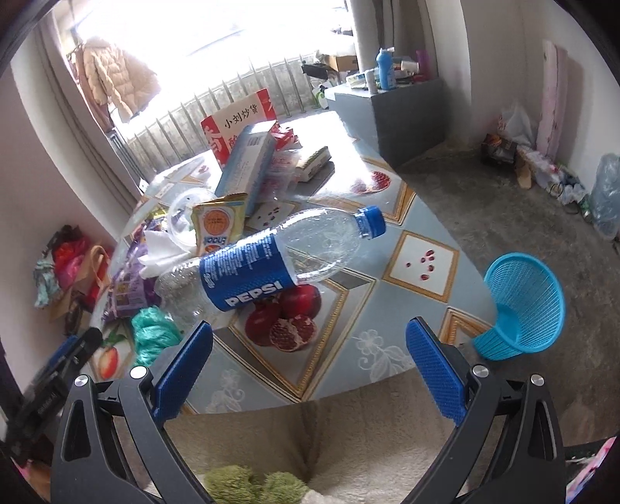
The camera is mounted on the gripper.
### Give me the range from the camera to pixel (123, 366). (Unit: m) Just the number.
0.234

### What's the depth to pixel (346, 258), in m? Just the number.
0.219

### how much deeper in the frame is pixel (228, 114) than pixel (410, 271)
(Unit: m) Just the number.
0.145

